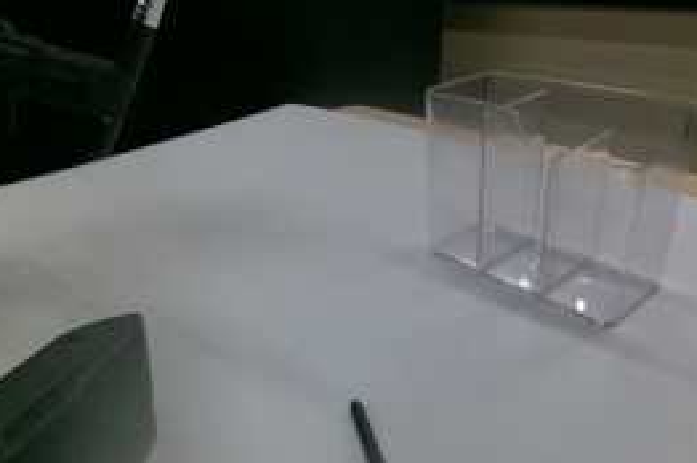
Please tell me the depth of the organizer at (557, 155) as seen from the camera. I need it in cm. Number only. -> 26.8
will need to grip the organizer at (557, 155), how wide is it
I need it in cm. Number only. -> 13.0
